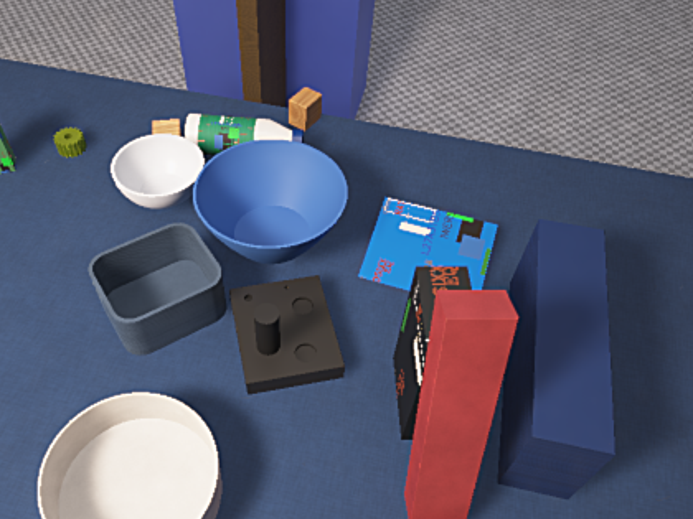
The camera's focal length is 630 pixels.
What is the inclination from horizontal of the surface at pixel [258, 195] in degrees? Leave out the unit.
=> 57
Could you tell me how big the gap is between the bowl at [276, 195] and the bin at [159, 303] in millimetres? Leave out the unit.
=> 12
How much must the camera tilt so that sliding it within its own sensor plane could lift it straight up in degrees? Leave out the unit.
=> 50
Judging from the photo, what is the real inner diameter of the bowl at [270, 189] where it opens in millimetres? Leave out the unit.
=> 158
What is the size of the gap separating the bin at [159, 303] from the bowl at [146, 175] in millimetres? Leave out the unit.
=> 58
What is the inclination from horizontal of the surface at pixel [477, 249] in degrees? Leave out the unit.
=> 11
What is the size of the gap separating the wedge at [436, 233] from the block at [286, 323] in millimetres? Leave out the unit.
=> 47
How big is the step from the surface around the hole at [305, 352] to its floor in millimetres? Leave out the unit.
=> 4
